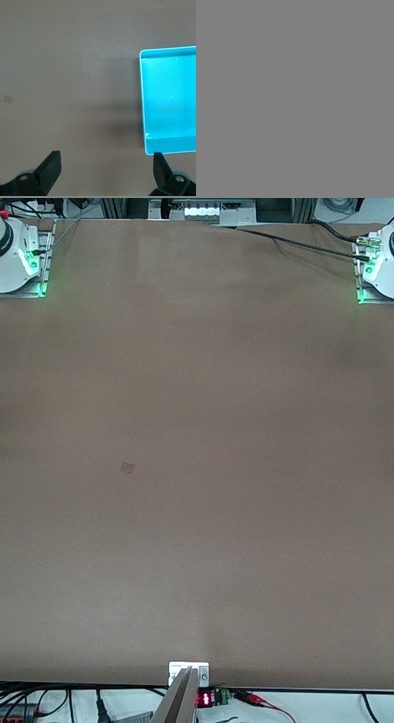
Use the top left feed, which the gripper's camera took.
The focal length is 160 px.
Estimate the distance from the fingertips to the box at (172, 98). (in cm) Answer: The box at (172, 98) is 45.0 cm away.
